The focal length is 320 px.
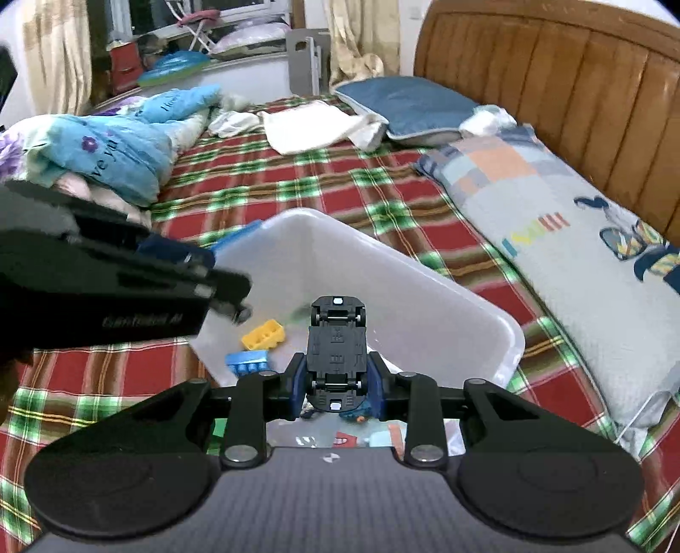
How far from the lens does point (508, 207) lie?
19.28 inches

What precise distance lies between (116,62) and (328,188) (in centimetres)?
216.2

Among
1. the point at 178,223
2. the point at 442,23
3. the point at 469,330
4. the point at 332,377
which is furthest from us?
the point at 442,23

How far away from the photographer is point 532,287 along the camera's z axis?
408 millimetres

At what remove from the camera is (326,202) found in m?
0.610

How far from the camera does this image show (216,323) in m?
0.319

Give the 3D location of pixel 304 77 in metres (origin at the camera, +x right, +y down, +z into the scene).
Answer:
(-0.209, -1.320, 1.686)

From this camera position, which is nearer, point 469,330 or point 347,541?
point 347,541

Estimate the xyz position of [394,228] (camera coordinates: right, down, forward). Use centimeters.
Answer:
(9.8, -10.0, 53.8)

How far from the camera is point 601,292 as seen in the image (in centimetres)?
33.4

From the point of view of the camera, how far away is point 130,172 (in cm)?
51.2

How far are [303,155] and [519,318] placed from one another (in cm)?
65.4

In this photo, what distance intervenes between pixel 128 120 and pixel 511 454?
0.845m

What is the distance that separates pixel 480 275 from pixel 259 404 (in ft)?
1.442

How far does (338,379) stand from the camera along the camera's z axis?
0.134 m

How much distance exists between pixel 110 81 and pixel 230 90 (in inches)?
37.50

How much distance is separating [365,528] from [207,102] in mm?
1324

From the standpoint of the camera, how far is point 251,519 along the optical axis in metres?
0.038

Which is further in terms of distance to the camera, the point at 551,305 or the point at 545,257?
the point at 545,257

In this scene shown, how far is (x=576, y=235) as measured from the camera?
0.412 metres

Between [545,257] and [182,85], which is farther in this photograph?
[182,85]

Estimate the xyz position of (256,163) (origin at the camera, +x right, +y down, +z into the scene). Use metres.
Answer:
(-0.211, -0.320, 0.767)

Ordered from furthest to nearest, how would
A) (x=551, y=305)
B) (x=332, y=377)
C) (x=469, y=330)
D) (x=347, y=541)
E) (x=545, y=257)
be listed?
1. (x=545, y=257)
2. (x=551, y=305)
3. (x=469, y=330)
4. (x=332, y=377)
5. (x=347, y=541)
